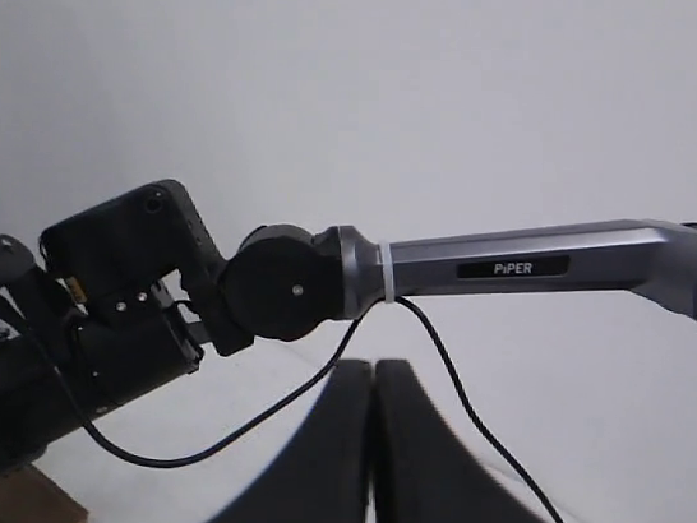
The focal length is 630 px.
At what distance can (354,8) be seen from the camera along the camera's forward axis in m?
0.84

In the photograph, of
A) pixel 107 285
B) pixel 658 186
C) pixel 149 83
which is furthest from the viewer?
pixel 149 83

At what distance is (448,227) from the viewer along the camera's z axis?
0.81 metres

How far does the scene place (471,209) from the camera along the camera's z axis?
2.585ft

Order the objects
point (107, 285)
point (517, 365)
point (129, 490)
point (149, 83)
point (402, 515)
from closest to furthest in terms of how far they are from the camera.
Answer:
point (402, 515) < point (107, 285) < point (129, 490) < point (517, 365) < point (149, 83)

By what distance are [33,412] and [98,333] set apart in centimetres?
5.0

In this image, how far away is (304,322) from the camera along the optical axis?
0.35 m

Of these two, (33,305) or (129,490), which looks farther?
(129,490)

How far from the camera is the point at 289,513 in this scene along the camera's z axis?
70 mm

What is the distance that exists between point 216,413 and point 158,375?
0.35 metres

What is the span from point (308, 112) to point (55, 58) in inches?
19.76

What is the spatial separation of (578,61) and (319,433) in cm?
72.1

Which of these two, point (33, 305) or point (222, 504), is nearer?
point (33, 305)

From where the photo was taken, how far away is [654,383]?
747 millimetres

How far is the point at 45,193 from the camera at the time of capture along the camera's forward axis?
1.10 m

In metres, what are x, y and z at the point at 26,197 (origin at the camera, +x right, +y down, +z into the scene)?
(-0.562, -0.114, 1.117)

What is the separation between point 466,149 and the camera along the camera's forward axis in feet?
2.57

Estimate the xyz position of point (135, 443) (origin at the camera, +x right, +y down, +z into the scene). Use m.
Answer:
(-0.187, 0.160, 0.573)

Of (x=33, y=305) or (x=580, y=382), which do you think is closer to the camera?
(x=33, y=305)

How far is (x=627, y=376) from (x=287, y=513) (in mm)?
774

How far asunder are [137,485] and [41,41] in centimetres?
87.7

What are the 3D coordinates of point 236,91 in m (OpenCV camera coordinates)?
(-0.167, -0.255, 0.935)

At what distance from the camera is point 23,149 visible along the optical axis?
111.6 cm
